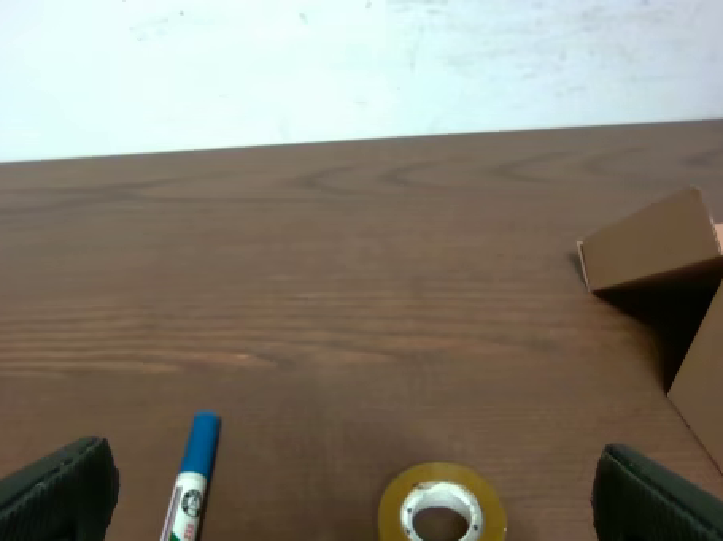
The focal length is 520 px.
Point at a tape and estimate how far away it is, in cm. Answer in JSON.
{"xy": [439, 484], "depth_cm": 23.8}
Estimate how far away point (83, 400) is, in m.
0.316
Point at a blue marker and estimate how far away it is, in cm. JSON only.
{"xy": [199, 460], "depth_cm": 26.2}
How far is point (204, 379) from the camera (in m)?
0.325
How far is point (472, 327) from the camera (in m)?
0.348
